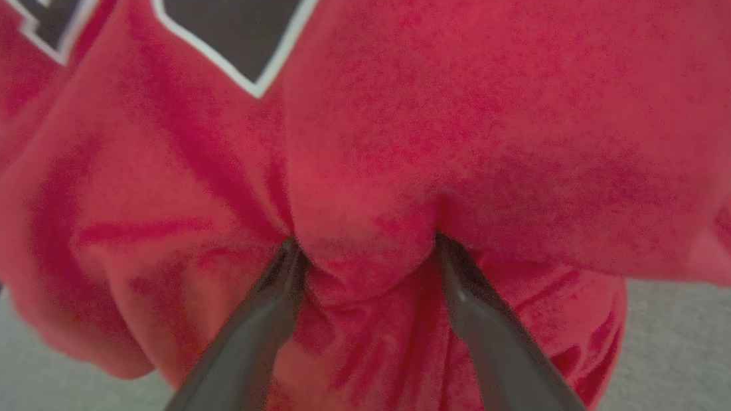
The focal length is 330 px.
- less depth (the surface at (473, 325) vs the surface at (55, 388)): The surface at (473, 325)
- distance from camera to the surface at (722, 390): 0.12 m
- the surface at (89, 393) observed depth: 0.14 m
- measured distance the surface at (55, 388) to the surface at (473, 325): 0.18 m
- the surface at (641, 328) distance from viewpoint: 0.12 m
